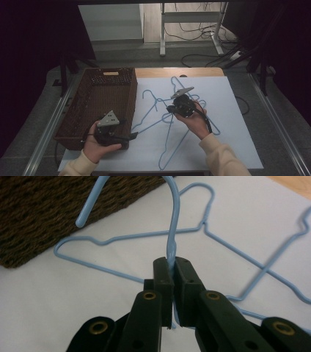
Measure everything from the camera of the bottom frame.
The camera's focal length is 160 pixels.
- Measure the basket at column 39, row 216 to pixel column 45, row 219, straight line. Use a full sentence.
- The straight-line distance between the basket at column 39, row 216 and pixel column 45, row 219 is 0.8 cm.
- Would the basket at column 39, row 216 be more than 12 cm from the camera in this shot?
- yes
- What is the depth value of pixel column 210, row 319? Tell me briefly.
- Pixel column 210, row 319 sits 6.0 cm from the camera.
